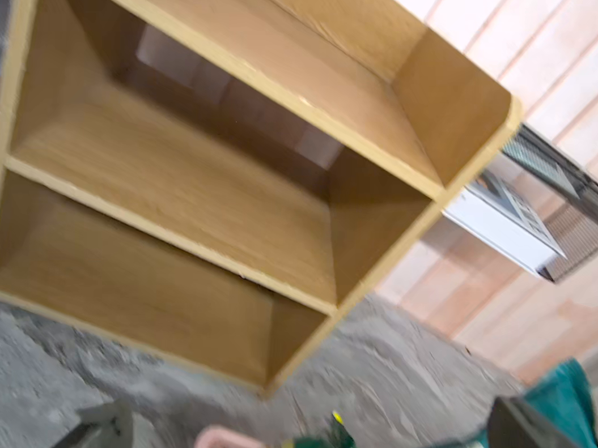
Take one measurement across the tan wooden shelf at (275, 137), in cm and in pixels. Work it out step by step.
True size ≈ 32.0 cm
Endpoints: (8, 44), (454, 199)
Size in the image = sqrt((454 - 8)^2 + (199 - 44)^2) = 472 px
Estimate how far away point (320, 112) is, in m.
0.26
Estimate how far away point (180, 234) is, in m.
0.32
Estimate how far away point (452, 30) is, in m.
0.56
